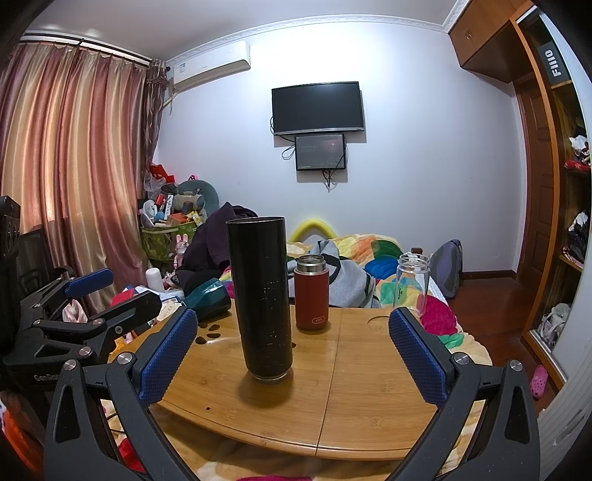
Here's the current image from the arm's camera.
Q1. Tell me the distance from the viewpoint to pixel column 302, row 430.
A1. 18.4 centimeters

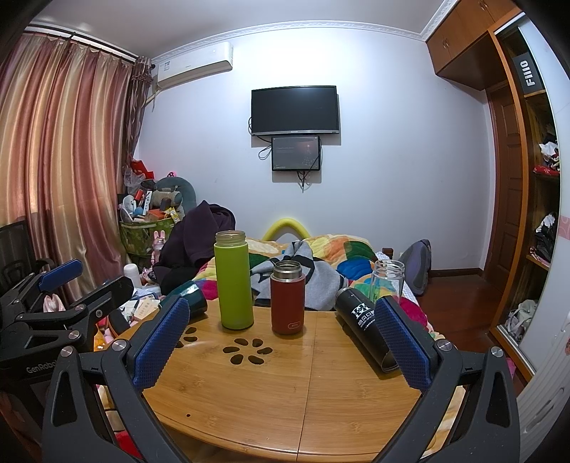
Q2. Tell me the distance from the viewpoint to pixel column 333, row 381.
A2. 25.2 centimeters

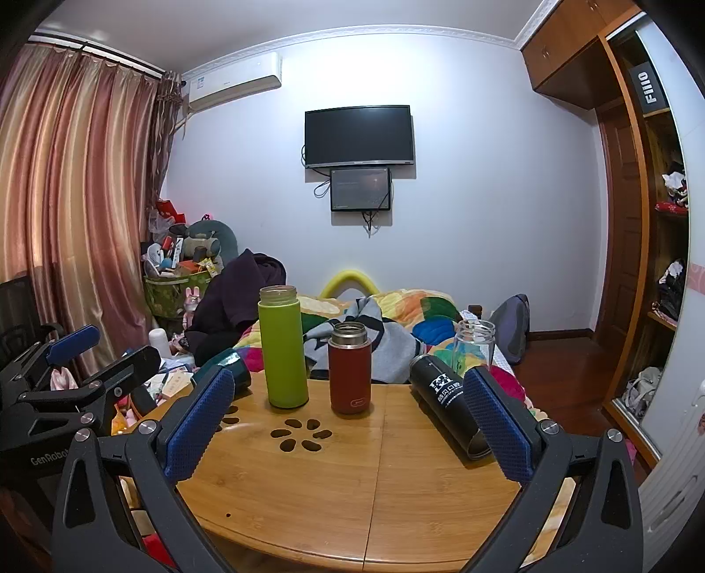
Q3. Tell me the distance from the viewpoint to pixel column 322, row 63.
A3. 155.5 centimeters

